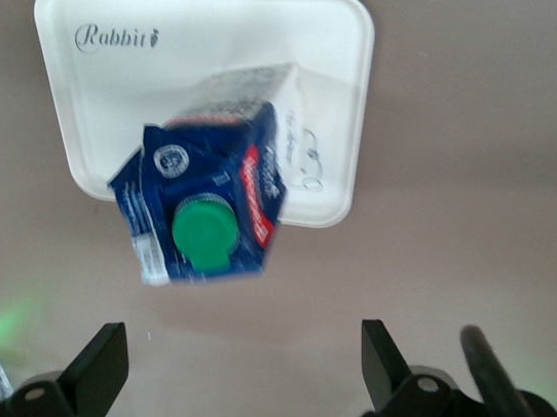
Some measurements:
For the tool tip to get to the milk @ (206,207), move it 0.8 in to the left, 1.7 in up and 1.4 in forward.
